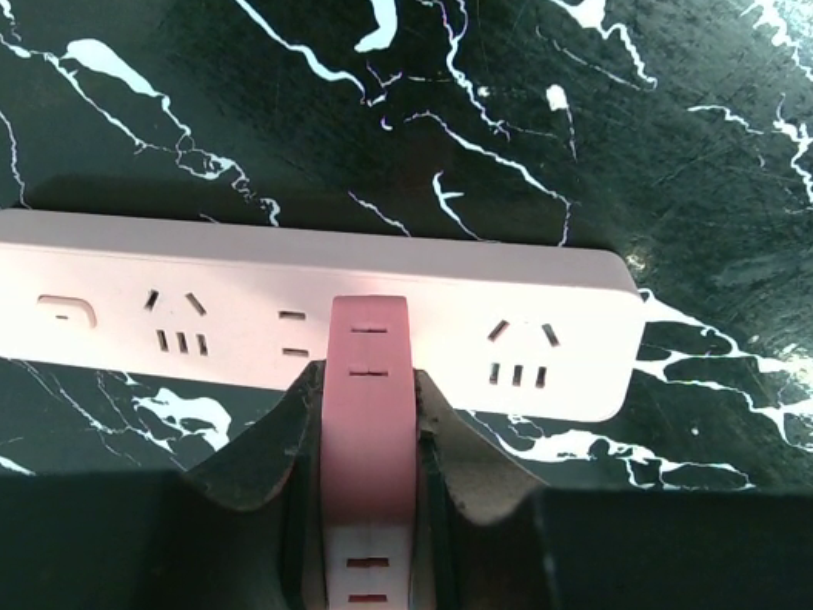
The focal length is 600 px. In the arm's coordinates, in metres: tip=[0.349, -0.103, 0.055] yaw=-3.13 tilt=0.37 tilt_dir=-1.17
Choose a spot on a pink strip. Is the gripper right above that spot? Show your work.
Pink strip: at (370, 398)
Spot straight below the gripper: (373, 382)
Gap right in the image ≈ 0.005 m
Gap up in the image ≈ 0.025 m (as if seen from straight overhead; perspective puts the point's pixel below the landing spot)
Image right, in the arm's axes = (cos(yaw), sin(yaw)) = (cos(-3.13), sin(-3.13)) = (-1.000, -0.012)
Image up, in the arm's axes = (-sin(yaw), cos(yaw)) = (0.012, -1.000)
Move = gap right · image right + gap up · image up = 0.005 · (-1.000, -0.012) + 0.025 · (0.012, -1.000) = (-0.005, -0.025) m
Goal = tip + move = (0.349, -0.103) + (-0.005, -0.025) = (0.344, -0.128) m
Length of the move = √((-0.005)² + (-0.025)²) = 0.025 m
Lined up (within 0.02 m)? 0.025 ≥ 0.02, so no
